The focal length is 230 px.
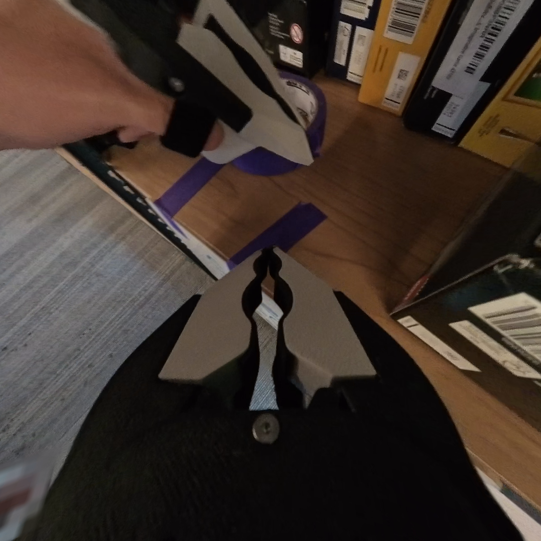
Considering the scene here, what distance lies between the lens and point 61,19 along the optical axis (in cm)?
9.6

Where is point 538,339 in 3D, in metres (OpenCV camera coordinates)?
(0.083, 0.021, 0.071)

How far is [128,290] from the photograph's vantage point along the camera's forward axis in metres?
0.92

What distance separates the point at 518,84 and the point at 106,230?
1.28 m

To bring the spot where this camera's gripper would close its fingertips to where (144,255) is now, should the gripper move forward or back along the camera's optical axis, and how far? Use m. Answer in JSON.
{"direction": "forward", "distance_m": 0.819}

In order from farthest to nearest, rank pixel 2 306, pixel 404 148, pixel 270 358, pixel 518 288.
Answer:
pixel 2 306
pixel 270 358
pixel 404 148
pixel 518 288

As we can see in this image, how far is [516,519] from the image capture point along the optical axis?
0.14 meters

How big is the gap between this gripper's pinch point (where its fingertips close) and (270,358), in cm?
69.1

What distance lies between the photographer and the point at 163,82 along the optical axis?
94 millimetres

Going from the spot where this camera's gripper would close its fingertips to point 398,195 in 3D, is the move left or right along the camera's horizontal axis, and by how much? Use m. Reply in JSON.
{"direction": "right", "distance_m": 0.100}

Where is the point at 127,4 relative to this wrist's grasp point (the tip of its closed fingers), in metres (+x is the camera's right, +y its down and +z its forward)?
(-0.049, -0.080, -0.073)

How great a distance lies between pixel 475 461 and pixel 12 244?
1662 mm

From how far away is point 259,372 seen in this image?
755mm

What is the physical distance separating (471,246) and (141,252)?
1.10 metres

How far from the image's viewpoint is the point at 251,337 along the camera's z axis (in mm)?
77

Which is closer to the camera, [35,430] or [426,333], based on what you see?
[426,333]

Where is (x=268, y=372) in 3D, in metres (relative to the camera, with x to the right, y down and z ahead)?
(-0.008, 0.339, 0.754)

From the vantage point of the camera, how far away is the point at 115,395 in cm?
6.0

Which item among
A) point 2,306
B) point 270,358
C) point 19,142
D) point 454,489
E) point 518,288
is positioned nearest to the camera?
point 454,489

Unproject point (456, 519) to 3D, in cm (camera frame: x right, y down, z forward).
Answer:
(3.2, 4.2, 3.9)

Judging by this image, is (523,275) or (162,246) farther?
(162,246)

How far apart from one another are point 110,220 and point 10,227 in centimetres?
53.3

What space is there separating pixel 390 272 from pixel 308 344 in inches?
4.24

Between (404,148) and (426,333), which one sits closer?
(426,333)

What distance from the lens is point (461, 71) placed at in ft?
0.48

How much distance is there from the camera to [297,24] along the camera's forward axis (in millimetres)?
197

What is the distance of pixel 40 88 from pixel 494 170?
0.28 m
